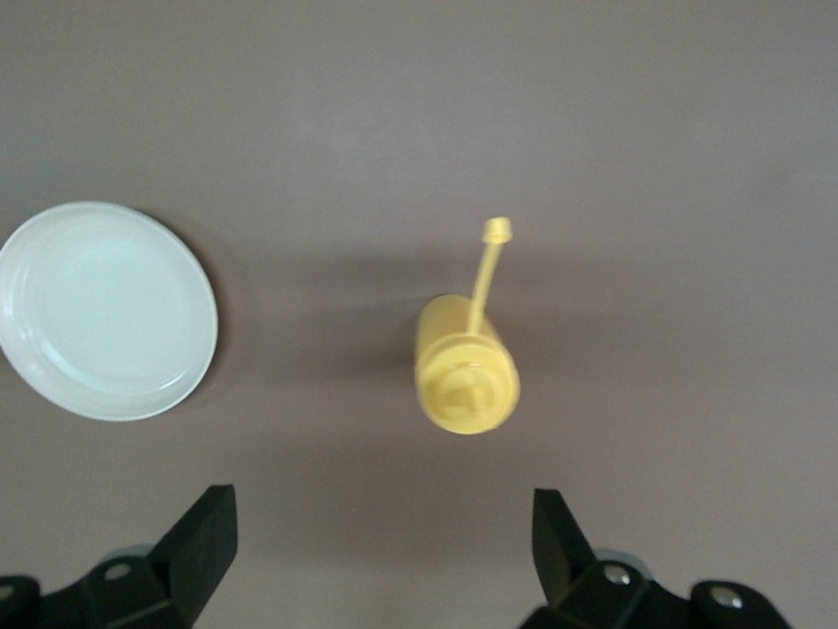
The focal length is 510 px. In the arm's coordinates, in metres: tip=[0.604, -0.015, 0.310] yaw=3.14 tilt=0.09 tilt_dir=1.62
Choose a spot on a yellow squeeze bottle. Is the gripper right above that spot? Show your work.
Yellow squeeze bottle: pixel (466, 374)
Where the gripper would land: (405, 312)
Gap right in the picture ≈ 0.040 m
Gap up in the picture ≈ -0.006 m
Picture right, in the arm's axes = (cos(yaw), sin(yaw)) = (cos(3.14), sin(3.14)) = (-1.000, 0.002)
Picture up, in the arm's axes = (-sin(yaw), cos(yaw)) = (-0.002, -1.000)
Move = gap right × picture right + gap up × picture up = 0.040 × (-1.000, 0.002) + (-0.006) × (-0.002, -1.000) = (-0.040, 0.006) m
New position = tip + move = (0.604, -0.015) + (-0.040, 0.006) = (0.564, -0.009) m
Length of the move = √((-0.040)² + 0.006²) = 0.040 m
Lined up (within 0.02 m)? 0.040 ≥ 0.02, so no
